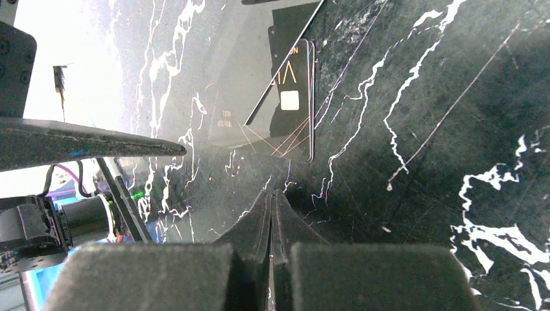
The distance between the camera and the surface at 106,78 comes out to 33.5 cm.
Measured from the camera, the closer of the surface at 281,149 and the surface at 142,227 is the surface at 281,149.
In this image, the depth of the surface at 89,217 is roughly 36.7 cm.
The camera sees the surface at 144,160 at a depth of 28.9 cm.
